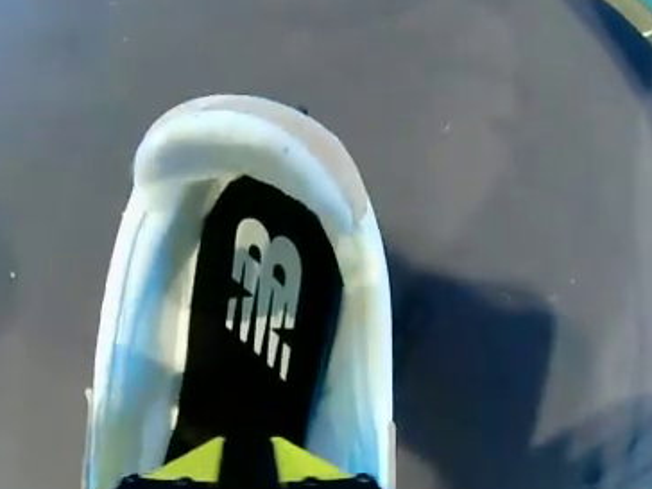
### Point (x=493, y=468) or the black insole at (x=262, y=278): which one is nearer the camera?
The black insole at (x=262, y=278).

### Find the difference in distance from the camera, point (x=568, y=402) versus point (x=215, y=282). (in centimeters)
5.5 centimetres.

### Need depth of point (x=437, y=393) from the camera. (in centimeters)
18.7 centimetres.

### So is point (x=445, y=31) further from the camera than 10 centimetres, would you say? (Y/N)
Y.

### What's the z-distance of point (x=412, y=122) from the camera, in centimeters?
19.5 centimetres.

